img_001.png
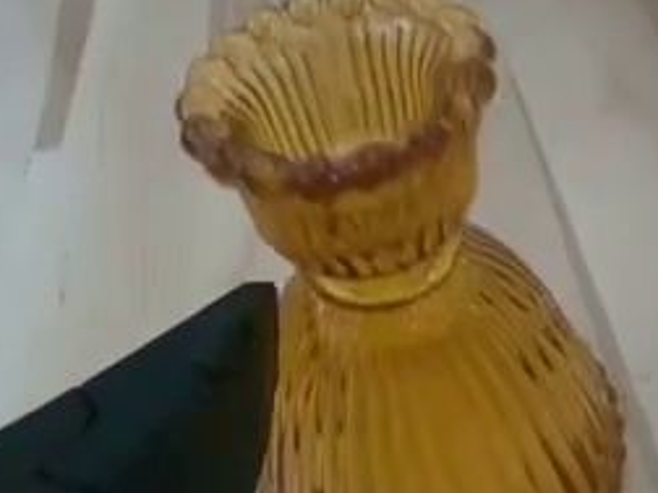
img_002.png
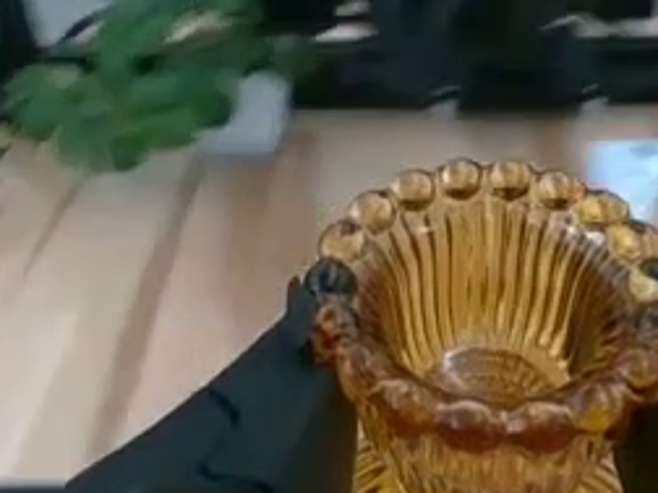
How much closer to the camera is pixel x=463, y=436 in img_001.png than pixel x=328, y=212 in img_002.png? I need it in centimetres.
39.2
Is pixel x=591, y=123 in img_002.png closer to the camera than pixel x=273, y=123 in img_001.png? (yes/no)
No
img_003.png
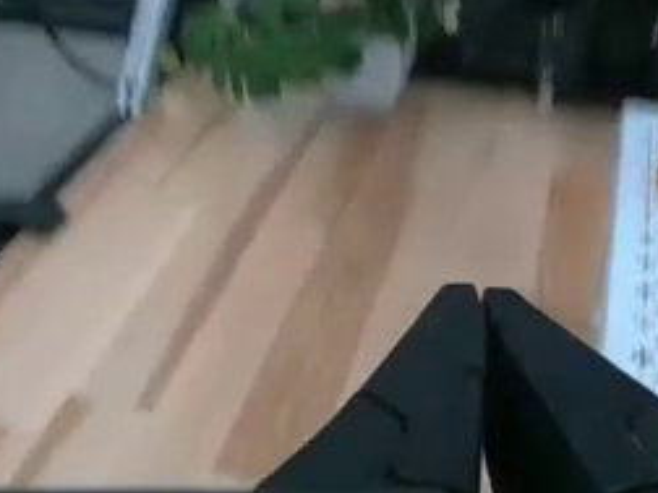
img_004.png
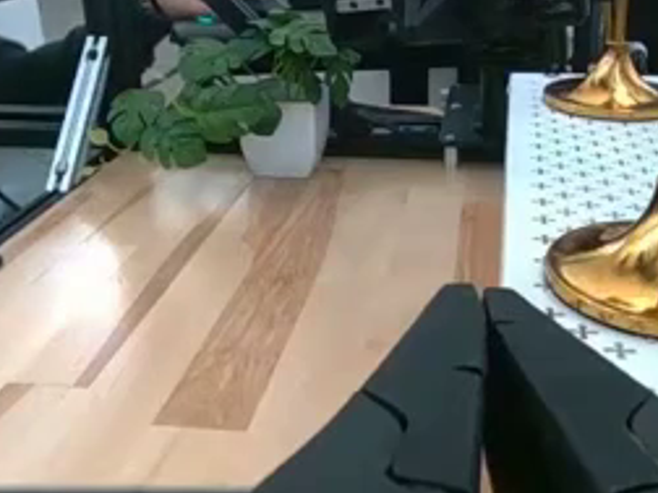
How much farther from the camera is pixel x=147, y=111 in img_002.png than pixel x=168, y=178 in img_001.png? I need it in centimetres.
27.4
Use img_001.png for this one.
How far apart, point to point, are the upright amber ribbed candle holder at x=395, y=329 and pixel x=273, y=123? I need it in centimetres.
3.5
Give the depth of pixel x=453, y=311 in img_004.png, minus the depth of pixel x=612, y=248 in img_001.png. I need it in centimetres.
-8.6
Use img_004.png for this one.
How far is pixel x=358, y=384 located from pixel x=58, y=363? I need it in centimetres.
15.9
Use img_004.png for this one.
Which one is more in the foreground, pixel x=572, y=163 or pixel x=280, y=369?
pixel x=572, y=163
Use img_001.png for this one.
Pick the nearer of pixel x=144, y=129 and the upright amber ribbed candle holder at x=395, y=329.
upright amber ribbed candle holder at x=395, y=329
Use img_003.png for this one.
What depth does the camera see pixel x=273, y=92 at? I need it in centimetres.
62.2
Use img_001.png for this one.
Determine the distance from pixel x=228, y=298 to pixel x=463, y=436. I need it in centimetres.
4.8
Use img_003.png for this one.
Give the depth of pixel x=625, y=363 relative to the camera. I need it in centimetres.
26.8
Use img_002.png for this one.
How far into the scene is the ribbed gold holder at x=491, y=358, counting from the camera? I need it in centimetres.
10.4
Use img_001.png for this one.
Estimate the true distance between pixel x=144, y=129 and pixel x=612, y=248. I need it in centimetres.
13.8
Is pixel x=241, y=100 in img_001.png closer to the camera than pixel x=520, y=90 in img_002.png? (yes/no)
Yes
